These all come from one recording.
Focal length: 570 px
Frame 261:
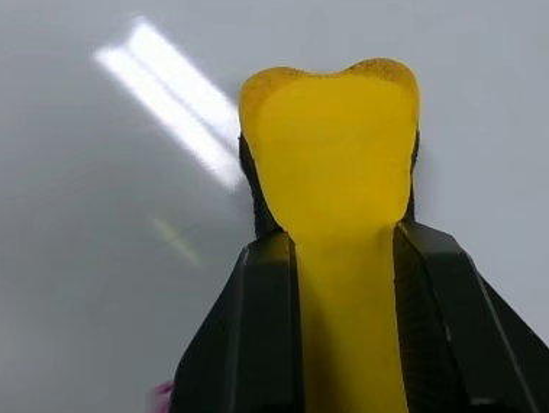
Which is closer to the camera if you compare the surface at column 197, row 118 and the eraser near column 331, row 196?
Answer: The eraser near column 331, row 196.
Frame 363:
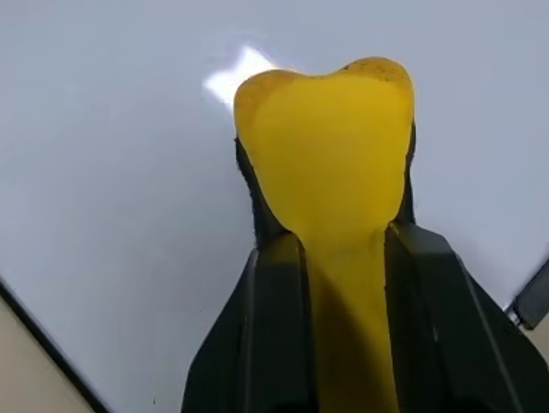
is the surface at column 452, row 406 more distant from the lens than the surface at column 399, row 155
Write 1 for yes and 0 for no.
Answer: 0
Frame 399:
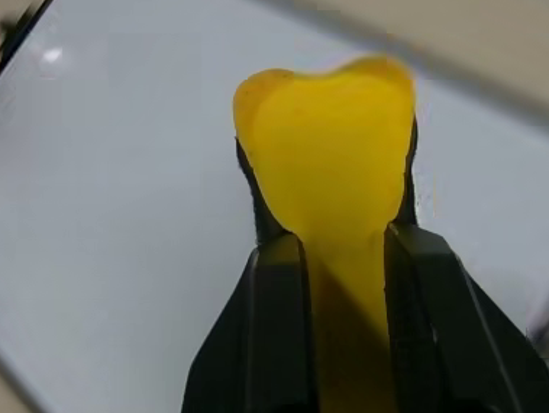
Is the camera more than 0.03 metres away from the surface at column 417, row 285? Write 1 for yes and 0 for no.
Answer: 1
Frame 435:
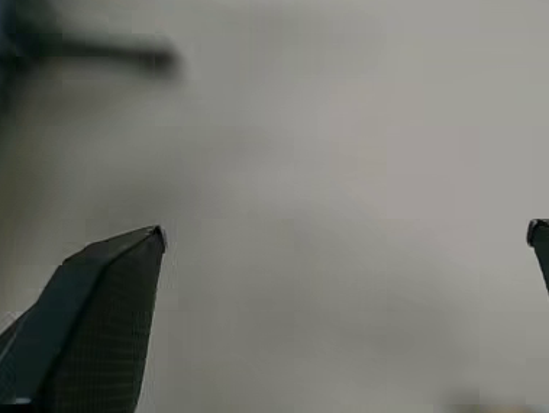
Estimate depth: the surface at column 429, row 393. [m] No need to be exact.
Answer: 0.18 metres.
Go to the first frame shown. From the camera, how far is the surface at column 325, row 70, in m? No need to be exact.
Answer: 0.13 metres.
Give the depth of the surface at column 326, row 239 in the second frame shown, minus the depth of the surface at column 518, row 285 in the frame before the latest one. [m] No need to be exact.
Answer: -0.08 metres.
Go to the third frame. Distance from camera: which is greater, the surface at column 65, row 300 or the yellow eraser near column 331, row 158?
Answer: The surface at column 65, row 300.
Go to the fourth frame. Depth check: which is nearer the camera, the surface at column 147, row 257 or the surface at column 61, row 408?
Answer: The surface at column 61, row 408.
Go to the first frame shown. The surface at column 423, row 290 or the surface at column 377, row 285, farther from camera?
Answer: The surface at column 377, row 285.
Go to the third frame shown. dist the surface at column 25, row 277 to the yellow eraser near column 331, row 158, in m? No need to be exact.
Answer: 0.20 metres.
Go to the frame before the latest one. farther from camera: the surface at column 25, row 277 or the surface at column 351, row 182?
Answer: The surface at column 25, row 277.
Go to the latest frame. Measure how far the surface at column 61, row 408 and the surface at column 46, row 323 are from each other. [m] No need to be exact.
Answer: 0.01 metres.
